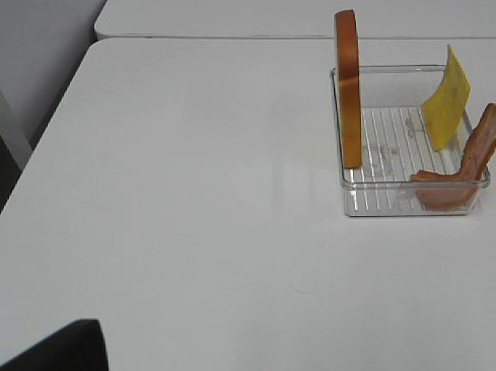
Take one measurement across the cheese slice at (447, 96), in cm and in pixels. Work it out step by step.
Actual size ≈ 8.4 cm
Edges: (429, 140), (461, 67)
Size in pixels = √((461 - 429)² + (140 - 67)²) = 80 px
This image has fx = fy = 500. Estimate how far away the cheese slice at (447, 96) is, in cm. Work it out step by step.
Depth = focal length × actual size / size in pixels = 500 × 8.4 / 80 = 52.5 cm
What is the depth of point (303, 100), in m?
0.598
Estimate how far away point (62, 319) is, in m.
0.400
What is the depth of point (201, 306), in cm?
40.9
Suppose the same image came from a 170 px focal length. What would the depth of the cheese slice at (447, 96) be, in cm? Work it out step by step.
Depth = focal length × actual size / size in pixels = 170 × 8.4 / 80 = 17.9 cm
